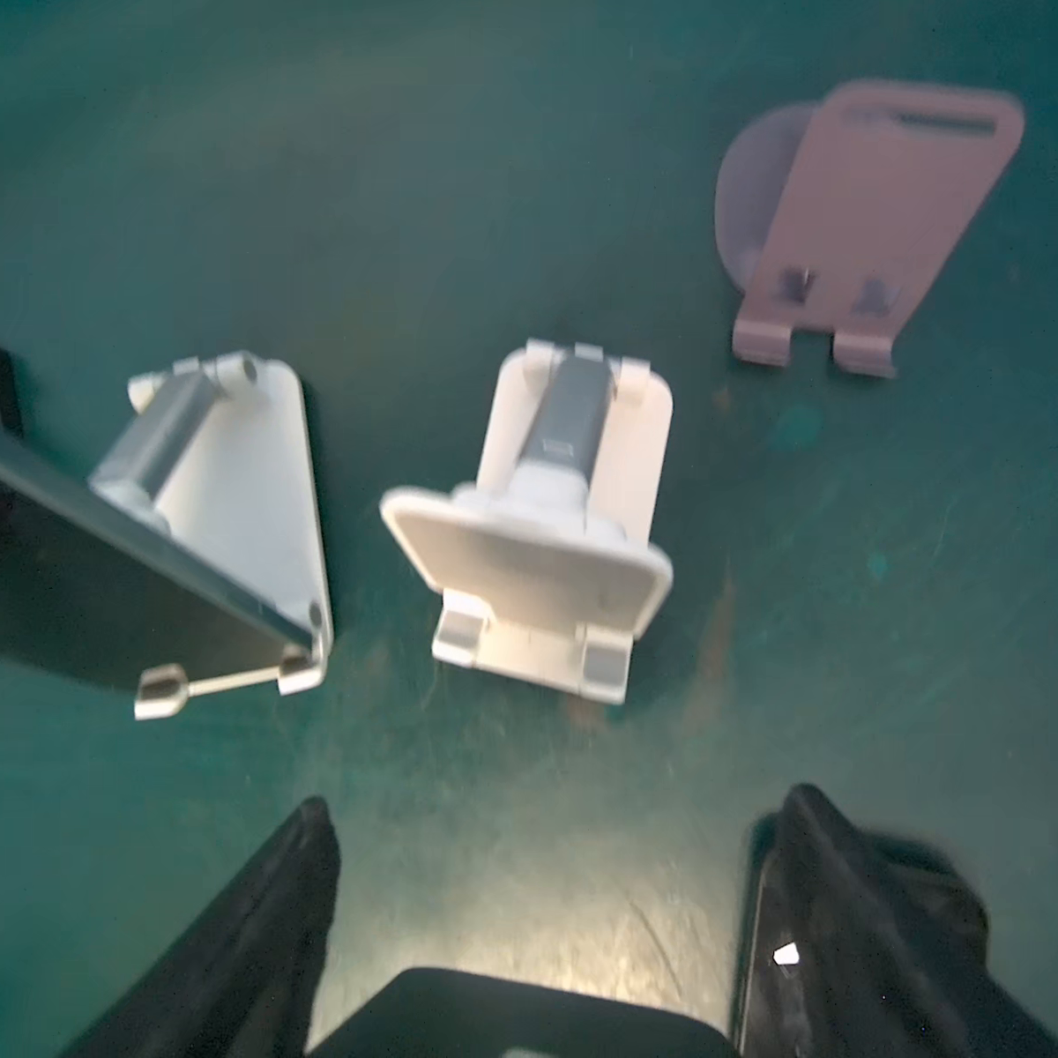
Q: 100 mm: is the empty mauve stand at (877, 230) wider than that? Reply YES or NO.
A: NO.
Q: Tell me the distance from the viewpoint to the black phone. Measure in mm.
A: 195 mm.
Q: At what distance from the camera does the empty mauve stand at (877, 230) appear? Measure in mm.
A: 186 mm.
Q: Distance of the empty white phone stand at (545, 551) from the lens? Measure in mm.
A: 132 mm.
